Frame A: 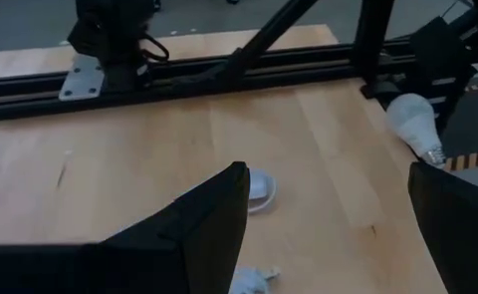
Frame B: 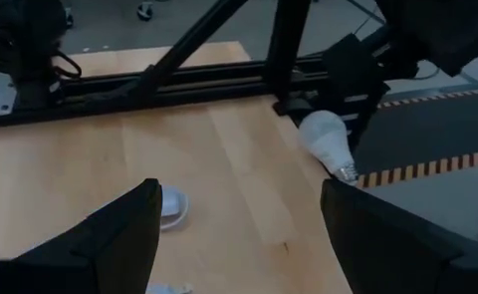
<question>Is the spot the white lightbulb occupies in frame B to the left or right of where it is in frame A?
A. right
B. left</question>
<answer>B. left</answer>
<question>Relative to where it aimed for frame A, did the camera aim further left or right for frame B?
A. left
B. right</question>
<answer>B. right</answer>
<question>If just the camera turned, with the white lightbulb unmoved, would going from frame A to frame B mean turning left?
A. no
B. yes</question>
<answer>A. no</answer>
